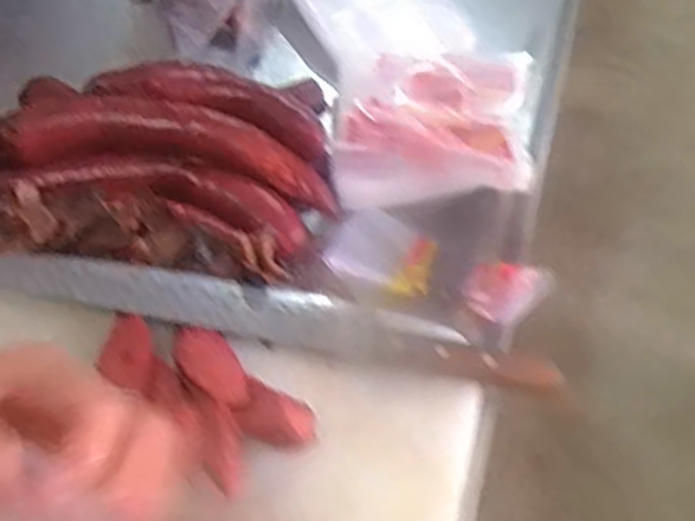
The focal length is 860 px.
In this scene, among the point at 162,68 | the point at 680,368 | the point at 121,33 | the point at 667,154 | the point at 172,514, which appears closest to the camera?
the point at 172,514

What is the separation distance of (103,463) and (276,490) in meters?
0.237

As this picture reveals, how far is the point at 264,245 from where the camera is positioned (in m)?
0.630

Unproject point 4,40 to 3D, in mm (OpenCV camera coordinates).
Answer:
(-345, -220, 872)

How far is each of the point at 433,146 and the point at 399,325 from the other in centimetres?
15.8

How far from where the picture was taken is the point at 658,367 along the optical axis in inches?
64.69

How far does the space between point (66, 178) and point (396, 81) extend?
0.290 m

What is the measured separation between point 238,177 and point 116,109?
10.3 cm

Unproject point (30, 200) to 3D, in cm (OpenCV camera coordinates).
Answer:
(-22.9, -4.3, 62.8)

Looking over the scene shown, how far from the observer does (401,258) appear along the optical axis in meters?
0.660

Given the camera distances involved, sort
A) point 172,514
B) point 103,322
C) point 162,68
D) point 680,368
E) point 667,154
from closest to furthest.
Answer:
point 172,514 < point 103,322 < point 162,68 < point 680,368 < point 667,154

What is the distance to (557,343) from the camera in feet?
4.998

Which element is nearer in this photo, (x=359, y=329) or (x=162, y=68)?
(x=359, y=329)

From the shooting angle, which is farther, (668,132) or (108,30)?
(668,132)

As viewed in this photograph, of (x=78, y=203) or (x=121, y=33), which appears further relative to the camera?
(x=121, y=33)

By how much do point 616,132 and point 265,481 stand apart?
1671mm

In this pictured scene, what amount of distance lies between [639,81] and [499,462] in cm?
113.7

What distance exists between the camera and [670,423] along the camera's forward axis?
157.6 cm

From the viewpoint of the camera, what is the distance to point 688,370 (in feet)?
5.421

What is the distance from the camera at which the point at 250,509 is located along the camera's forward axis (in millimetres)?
502

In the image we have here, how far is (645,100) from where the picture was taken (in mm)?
2075

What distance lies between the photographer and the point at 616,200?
1878 millimetres

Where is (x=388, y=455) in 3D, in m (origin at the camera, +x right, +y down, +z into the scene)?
(0.026, 0.121, 0.536)
